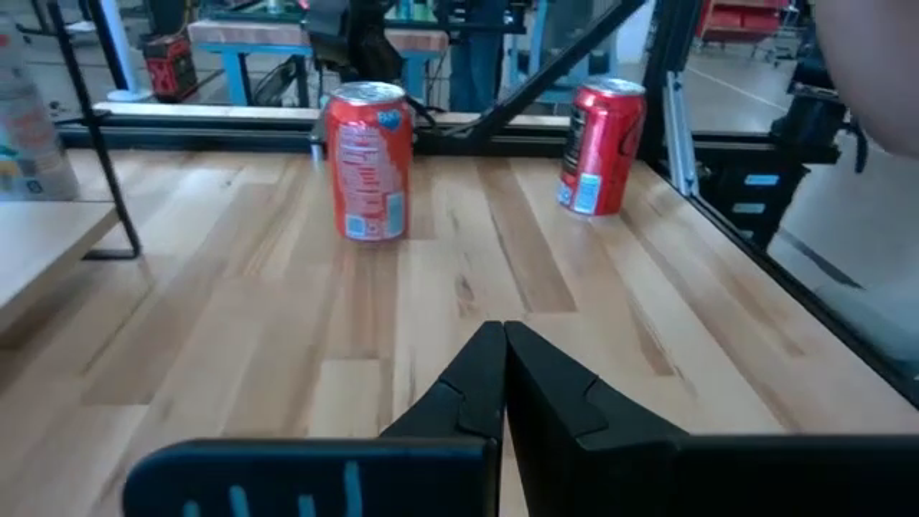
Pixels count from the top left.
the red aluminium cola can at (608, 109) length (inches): 4.9
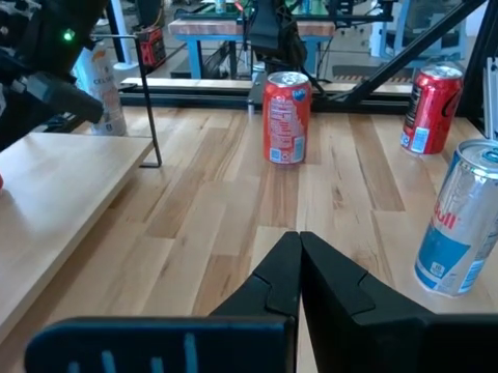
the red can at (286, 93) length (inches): 4.9
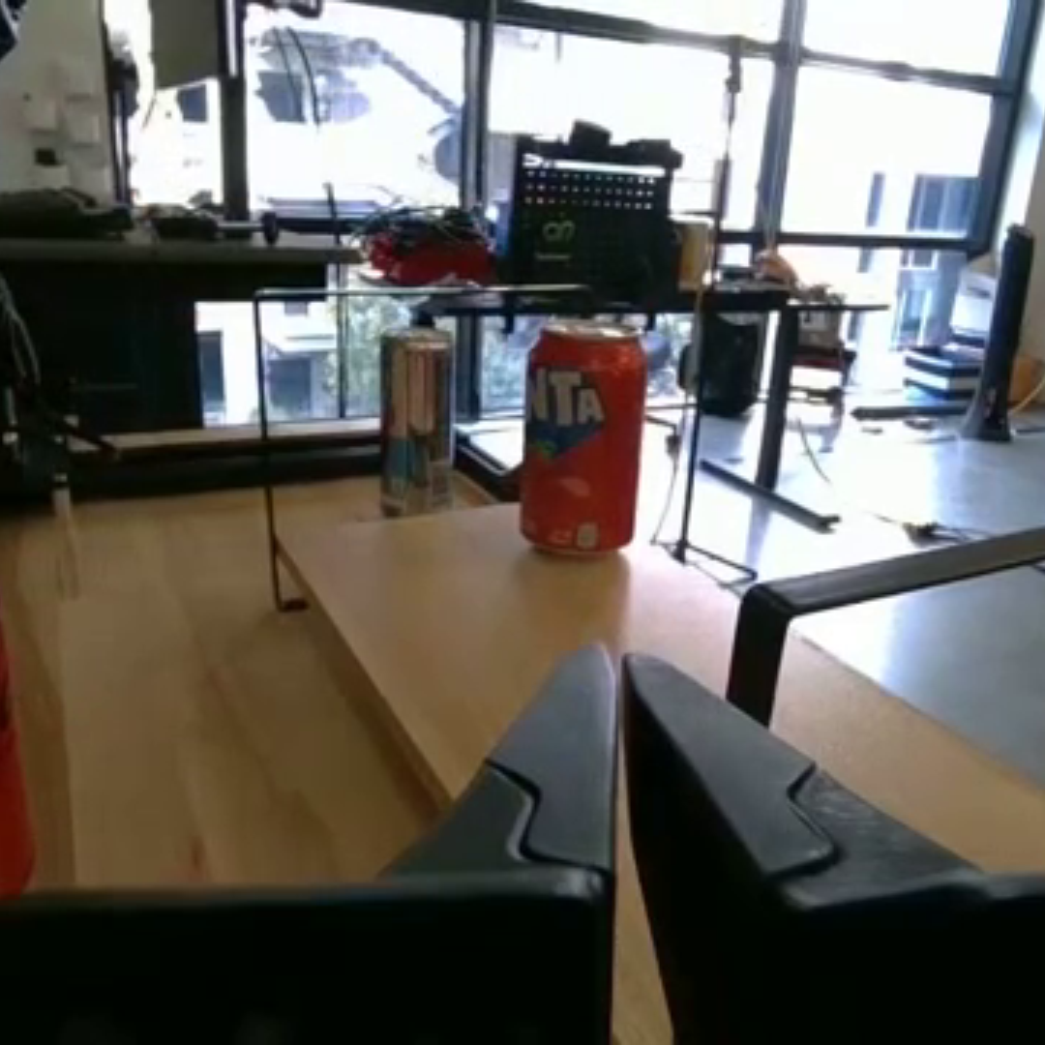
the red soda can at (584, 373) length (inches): 4.8
